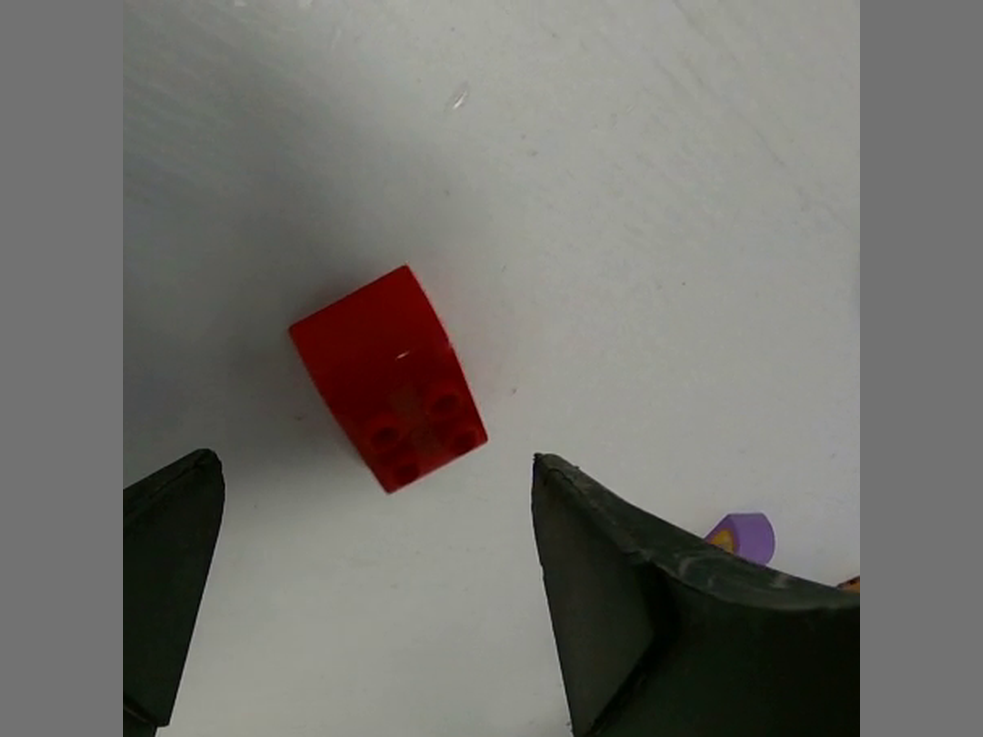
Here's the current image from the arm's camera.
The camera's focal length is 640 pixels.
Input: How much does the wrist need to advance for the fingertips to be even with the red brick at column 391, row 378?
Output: 12 mm.
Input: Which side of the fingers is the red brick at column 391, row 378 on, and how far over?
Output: Right 4 mm.
